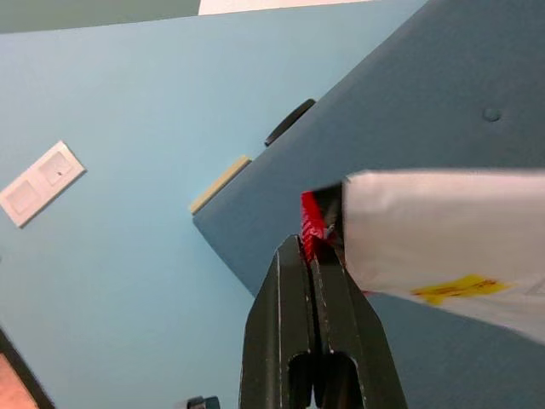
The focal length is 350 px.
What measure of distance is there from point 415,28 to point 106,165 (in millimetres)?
647

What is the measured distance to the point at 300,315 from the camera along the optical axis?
0.072m

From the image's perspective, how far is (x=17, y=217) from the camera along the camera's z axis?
0.678 metres

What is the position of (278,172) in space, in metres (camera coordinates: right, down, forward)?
(0.009, -0.043, 0.561)

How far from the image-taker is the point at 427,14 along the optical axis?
60.8 centimetres

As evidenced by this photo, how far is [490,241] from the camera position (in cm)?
9.8

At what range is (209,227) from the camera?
54.9 cm

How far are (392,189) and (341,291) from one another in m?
0.032

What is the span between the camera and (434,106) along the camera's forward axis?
56.0 cm

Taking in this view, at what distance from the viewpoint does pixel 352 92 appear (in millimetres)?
585

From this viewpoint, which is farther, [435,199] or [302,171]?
[302,171]

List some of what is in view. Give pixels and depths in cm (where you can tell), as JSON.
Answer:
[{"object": "white switch plate", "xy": [43, 178], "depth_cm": 68.7}, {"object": "wrapper", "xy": [443, 243], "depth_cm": 9.9}, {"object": "light blue wall", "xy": [129, 256]}, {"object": "blue padded headboard", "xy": [443, 102], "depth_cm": 56.0}]

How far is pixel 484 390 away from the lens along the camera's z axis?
0.434 meters

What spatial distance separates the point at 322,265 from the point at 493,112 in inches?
23.41

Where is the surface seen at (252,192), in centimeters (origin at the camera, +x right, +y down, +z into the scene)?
(-3.2, -1.0, 55.7)

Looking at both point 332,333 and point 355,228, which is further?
point 355,228

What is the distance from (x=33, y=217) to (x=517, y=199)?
31.43 inches

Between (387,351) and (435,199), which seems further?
(435,199)
